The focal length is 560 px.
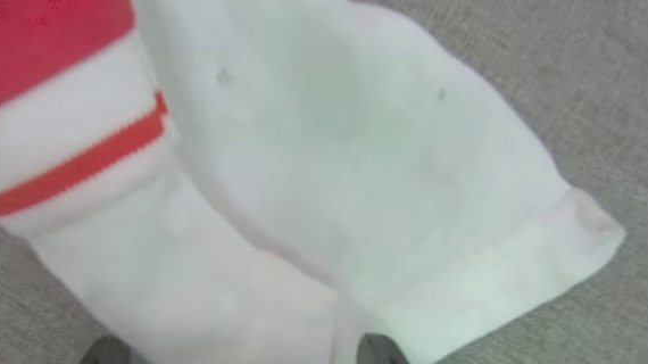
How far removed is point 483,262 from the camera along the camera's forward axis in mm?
124

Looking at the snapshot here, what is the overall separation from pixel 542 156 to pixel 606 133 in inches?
1.57

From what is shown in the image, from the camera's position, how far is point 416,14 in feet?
0.501

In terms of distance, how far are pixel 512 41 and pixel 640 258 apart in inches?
2.46

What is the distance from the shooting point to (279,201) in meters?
0.113

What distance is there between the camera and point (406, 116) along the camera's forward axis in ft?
0.382

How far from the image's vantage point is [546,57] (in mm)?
158

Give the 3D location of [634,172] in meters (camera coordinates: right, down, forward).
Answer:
(0.077, -0.002, 0.156)

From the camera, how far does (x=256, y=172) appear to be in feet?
0.365

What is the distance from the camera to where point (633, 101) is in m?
0.161

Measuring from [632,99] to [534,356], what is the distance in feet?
0.237

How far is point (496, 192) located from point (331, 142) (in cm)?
3.6

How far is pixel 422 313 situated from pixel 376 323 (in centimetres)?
1.1

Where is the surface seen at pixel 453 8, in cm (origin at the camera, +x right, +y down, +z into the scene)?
(3.2, -4.3, 15.6)

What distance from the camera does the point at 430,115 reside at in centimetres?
11.7

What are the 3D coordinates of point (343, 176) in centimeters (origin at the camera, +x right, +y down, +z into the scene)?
(0.4, -0.1, 11.6)

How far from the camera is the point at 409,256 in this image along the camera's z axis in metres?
0.121
